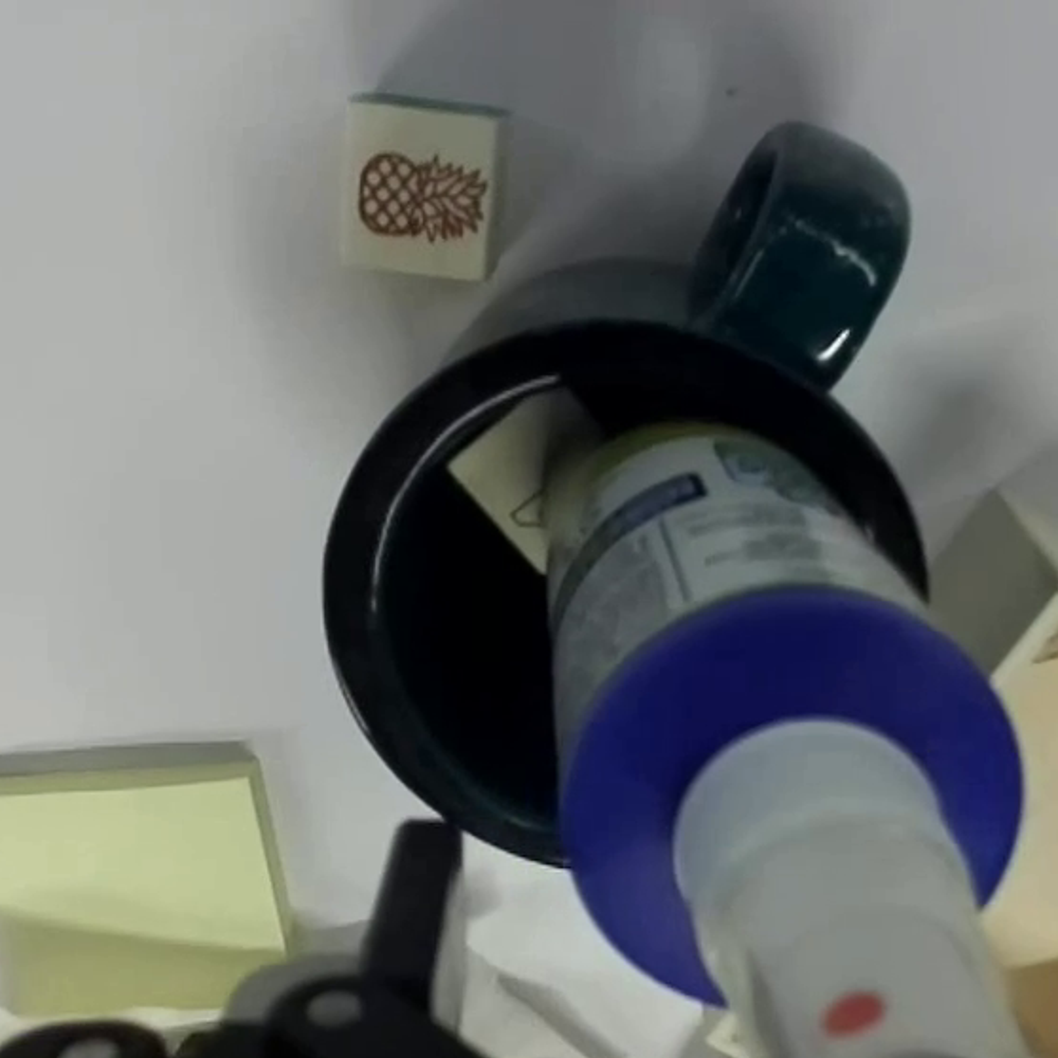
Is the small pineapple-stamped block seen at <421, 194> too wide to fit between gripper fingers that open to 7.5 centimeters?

nope

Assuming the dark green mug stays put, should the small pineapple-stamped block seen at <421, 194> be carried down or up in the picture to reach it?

down

